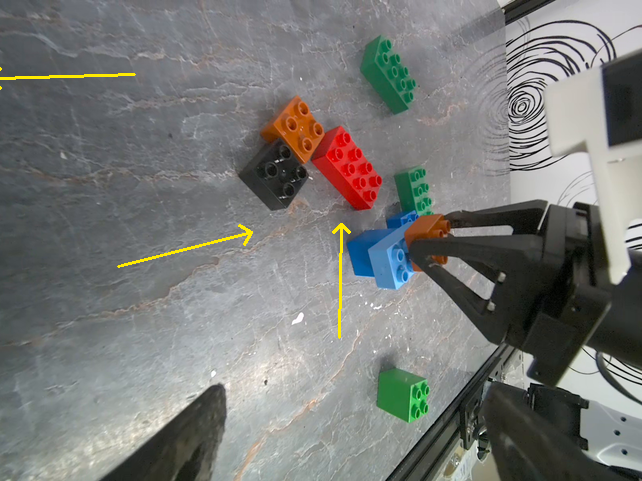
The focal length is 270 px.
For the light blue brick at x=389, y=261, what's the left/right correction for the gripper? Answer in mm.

27 mm right.

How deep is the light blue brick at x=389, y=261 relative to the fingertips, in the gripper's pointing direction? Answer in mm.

111 mm.

